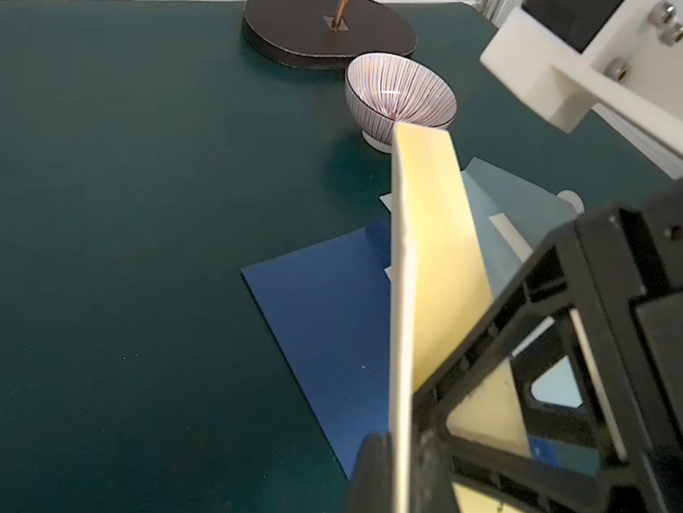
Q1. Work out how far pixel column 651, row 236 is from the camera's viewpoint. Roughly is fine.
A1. 12 cm, roughly.

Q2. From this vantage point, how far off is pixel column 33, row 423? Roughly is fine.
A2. 31 cm from the camera.

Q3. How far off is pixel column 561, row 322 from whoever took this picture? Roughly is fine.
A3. Around 15 cm.

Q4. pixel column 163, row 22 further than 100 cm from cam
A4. No.

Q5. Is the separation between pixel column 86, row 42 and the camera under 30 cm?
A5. No.

